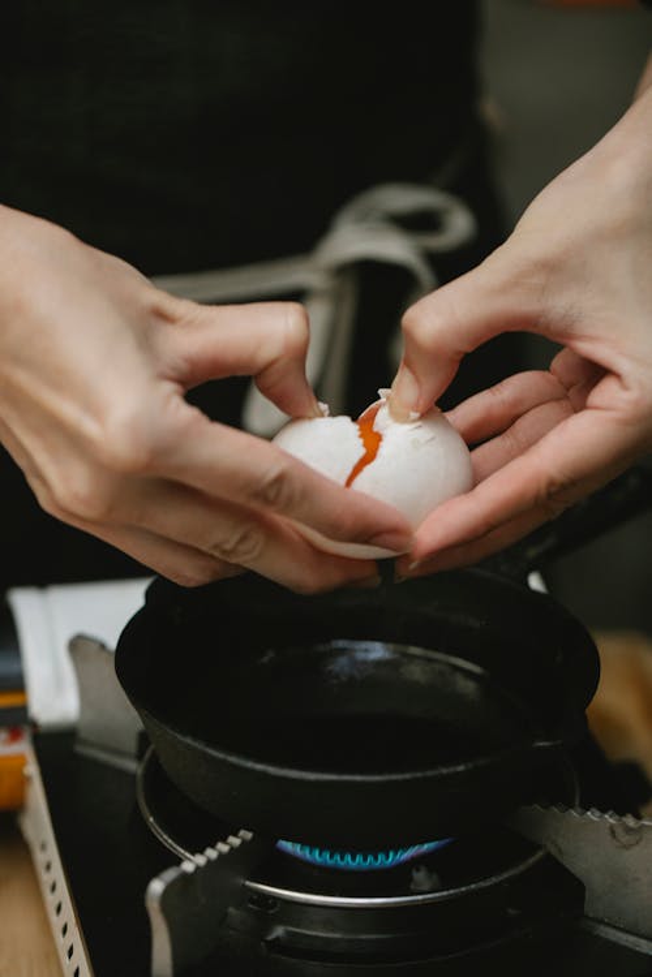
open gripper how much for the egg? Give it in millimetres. 46
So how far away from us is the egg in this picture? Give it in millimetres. 489
